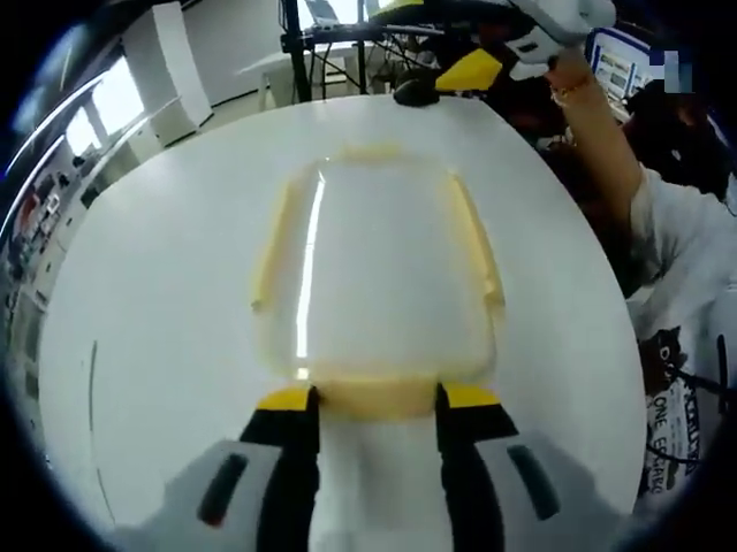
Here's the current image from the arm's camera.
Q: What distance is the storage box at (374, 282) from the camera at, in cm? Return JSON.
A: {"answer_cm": 15.0}
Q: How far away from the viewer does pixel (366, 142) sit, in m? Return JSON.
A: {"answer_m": 0.241}
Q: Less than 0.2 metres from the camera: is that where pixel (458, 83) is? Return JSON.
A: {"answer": true}
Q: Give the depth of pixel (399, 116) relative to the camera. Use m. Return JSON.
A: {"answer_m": 0.280}
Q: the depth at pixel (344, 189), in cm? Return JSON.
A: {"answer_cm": 19.8}
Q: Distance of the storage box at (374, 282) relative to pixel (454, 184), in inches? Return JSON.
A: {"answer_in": 4.7}
